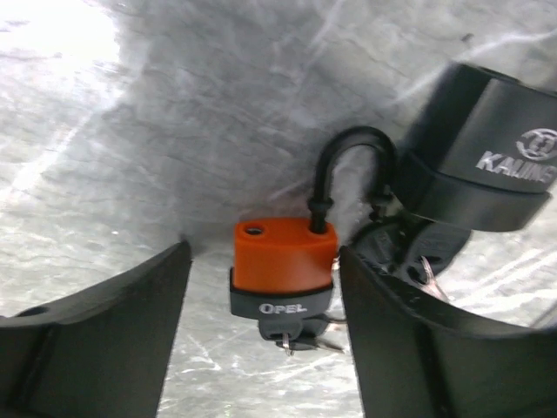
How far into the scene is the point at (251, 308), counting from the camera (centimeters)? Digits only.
14.6

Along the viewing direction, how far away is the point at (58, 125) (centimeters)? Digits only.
11.1

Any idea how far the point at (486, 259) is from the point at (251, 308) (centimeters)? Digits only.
12.9

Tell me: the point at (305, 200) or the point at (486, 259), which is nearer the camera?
point at (305, 200)

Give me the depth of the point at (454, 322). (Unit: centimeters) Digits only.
6.8

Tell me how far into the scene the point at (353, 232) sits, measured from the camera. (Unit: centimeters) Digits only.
15.6

